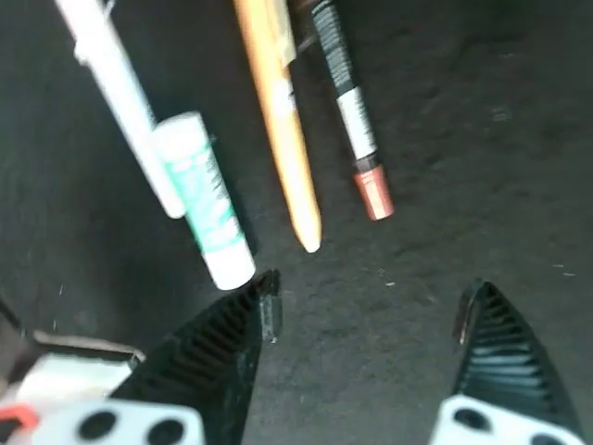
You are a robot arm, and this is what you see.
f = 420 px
So how far away from us is the white pen at (x=111, y=69) in this picture in cm? Format: JSON
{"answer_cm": 18.3}
how far the yellow pen at (x=279, y=120) from the white pen at (x=111, y=69)
Give it in cm. Format: JSON
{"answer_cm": 7.6}
in the picture how much farther away point (x=37, y=230) is than point (x=447, y=86)
Give it in cm. Format: JSON
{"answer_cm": 3.6}
How far is point (x=180, y=285) from point (x=286, y=202) in cm? Format: JSON
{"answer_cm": 7.9}
